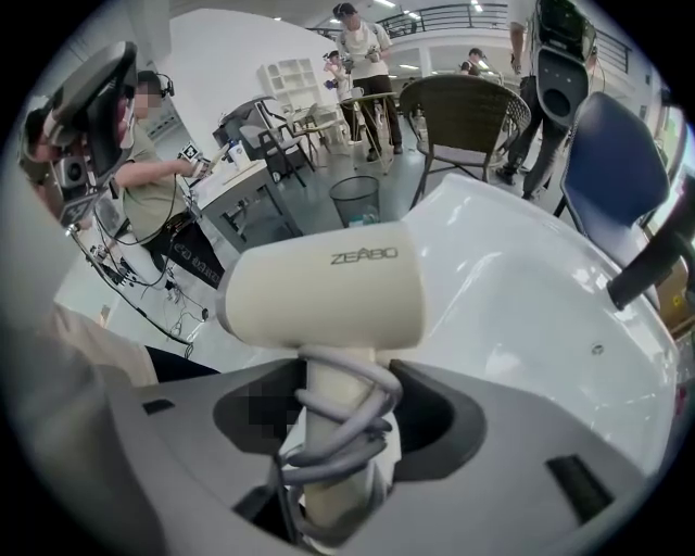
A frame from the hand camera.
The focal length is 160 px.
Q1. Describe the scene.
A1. A wide fisheye view shows a cream appliance with a grey cord wrapped around its handle, right in front of a dark grey gripper. Behind it are a glossy white table, chairs and a mesh wastebasket. Several people stand around the bright room, some by small tables.

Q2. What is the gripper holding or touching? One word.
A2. Dryer

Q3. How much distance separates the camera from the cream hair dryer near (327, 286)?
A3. 2.9 in

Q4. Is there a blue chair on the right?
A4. Yes, there is a dark blue chair on the right.

